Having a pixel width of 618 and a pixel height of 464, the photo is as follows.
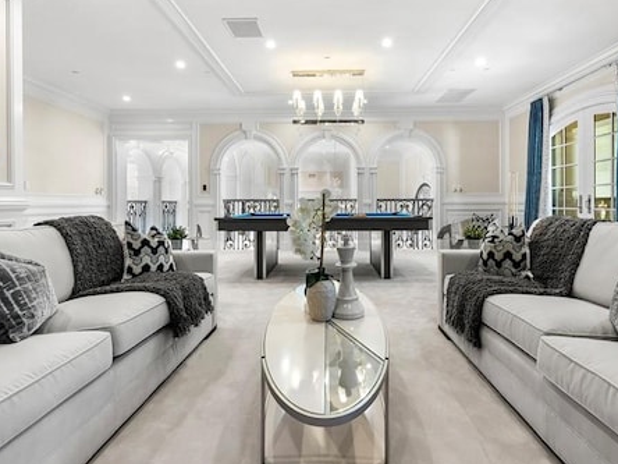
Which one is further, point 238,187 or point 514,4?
point 238,187

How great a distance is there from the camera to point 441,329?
3.17 metres

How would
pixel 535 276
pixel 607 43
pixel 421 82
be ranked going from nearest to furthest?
pixel 535 276 → pixel 607 43 → pixel 421 82

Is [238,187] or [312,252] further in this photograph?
[238,187]

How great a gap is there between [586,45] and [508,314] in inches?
163

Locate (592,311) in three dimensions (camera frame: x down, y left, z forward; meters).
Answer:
(0.38, -1.37, 1.99)

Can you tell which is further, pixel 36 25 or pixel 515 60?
pixel 515 60

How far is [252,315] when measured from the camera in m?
3.69

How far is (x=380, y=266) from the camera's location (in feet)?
18.1

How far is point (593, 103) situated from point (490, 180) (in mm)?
2735

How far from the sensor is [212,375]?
8.01 feet

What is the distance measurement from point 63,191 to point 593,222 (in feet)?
23.9

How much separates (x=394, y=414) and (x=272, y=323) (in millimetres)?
704

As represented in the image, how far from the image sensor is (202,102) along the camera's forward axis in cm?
736

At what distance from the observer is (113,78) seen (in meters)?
6.03

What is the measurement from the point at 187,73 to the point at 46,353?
4999mm

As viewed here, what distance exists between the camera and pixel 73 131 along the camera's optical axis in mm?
7113

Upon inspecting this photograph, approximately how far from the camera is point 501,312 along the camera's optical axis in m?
2.13

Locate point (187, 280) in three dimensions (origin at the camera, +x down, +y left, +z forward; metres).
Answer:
(0.31, 0.77, 2.71)

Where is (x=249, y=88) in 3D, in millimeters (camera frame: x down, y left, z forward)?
(-2209, 901, 6418)

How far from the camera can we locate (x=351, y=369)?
146 centimetres

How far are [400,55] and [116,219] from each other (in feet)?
20.3

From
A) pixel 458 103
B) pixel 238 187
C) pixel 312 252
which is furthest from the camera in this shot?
pixel 238 187
